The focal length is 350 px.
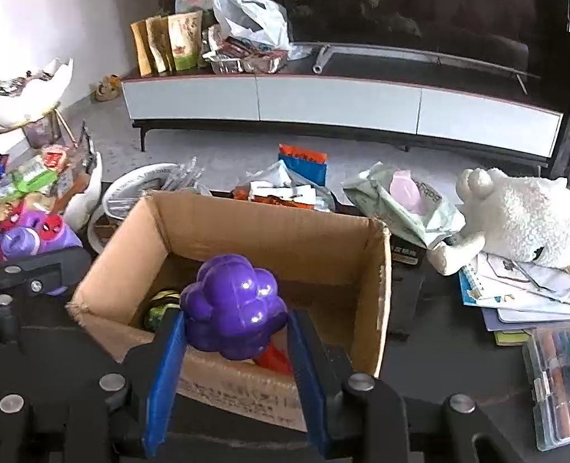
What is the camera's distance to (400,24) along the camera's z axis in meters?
1.247

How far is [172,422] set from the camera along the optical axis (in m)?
0.299

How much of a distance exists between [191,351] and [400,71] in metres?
1.380

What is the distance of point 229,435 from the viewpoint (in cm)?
29.3

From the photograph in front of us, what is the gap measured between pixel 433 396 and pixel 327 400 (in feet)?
1.042

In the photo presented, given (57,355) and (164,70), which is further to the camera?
(164,70)

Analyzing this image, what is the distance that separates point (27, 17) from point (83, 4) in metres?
0.634

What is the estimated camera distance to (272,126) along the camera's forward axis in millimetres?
1401

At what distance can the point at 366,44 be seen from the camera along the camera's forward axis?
134.2 cm

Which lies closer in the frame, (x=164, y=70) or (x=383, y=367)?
(x=383, y=367)

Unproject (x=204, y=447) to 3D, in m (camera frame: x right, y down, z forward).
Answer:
(-0.071, 0.212, 0.282)

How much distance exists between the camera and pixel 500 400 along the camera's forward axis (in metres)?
0.297

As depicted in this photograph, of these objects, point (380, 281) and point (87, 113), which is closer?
point (380, 281)

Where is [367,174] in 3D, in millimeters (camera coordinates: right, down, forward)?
(114, -77, 460)

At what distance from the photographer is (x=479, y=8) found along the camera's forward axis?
1098mm

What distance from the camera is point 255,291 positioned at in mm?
117

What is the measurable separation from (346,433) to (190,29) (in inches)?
63.19

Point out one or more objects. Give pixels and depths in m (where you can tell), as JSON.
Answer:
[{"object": "white plush toy", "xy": [532, 218], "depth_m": 0.358}, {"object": "dark round toy", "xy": [162, 305]}]
